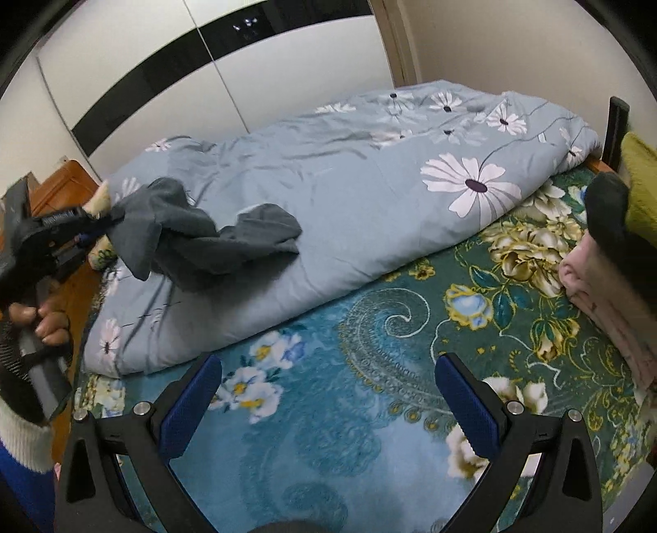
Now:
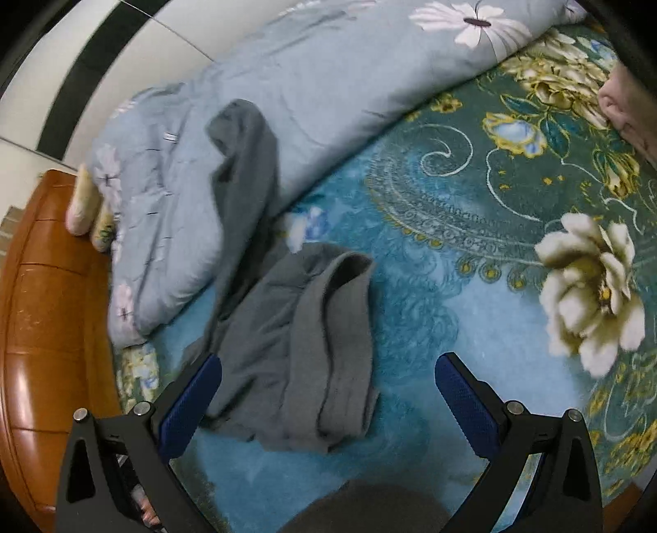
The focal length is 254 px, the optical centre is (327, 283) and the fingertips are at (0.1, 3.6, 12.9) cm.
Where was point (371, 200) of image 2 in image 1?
[340, 344]
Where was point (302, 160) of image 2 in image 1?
[295, 294]
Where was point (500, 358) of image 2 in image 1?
[406, 475]
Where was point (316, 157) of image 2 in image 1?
[307, 297]
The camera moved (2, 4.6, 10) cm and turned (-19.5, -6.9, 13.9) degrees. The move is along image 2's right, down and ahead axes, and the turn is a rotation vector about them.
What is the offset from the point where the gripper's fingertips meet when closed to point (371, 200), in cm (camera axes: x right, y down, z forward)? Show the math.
In image 1: (340, 344)
Lens distortion: too large to triangulate
Depth by eye: about 28.0 cm
Right of the camera: about 5.2 cm
Down from the camera: about -9.7 cm
From the fingertips = (right, down, depth) - fingertips = (5.2, -9.7, 28.0) - (0.1, 3.6, 12.9) = (5.1, -13.3, 15.1) cm
Would the fingertips close on that exact spot? no
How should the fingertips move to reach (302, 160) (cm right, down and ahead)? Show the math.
In image 1: (295, 294)
Lens distortion: too large to triangulate
Depth by eye: about 29.6 cm
Right of the camera: about -3.2 cm
Down from the camera: about -15.8 cm
From the fingertips = (right, down, depth) - fingertips = (-3.2, -15.8, 29.6) - (0.1, 3.6, 12.9) = (-3.3, -19.4, 16.7) cm
Would the fingertips close on that exact spot? no
